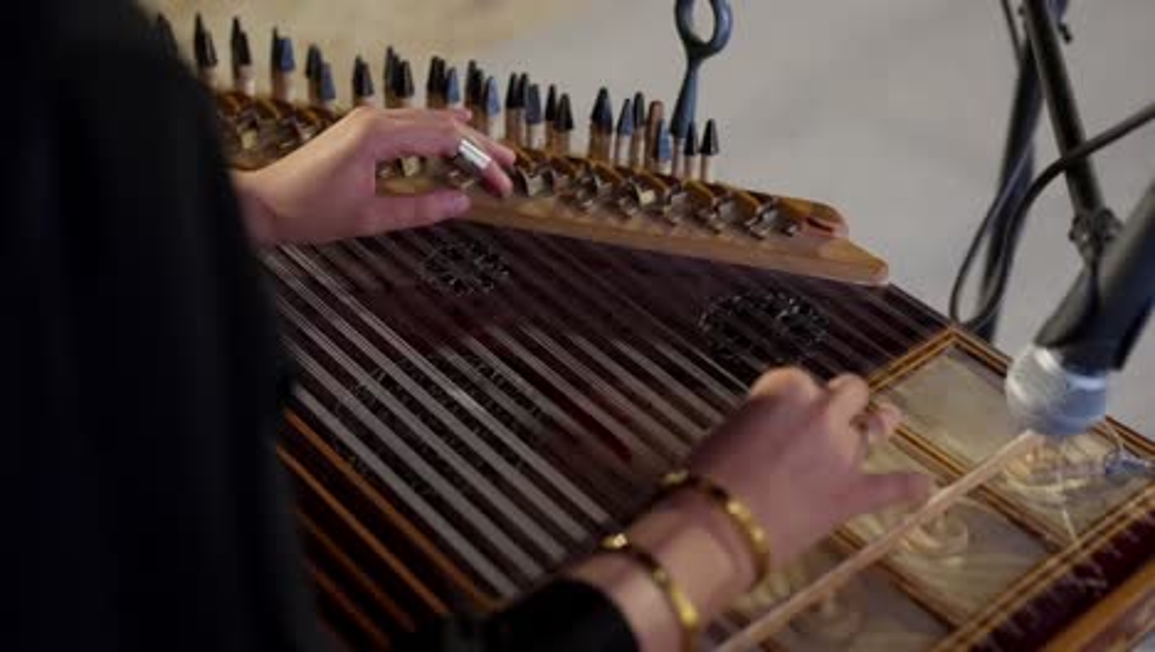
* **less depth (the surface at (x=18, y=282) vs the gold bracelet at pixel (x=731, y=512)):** the surface at (x=18, y=282)
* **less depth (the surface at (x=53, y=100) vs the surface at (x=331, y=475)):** the surface at (x=53, y=100)
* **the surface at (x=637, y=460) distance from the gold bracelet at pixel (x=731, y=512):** 192 millimetres
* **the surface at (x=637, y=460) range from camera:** 1367 millimetres
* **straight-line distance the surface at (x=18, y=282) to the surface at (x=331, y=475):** 461 millimetres
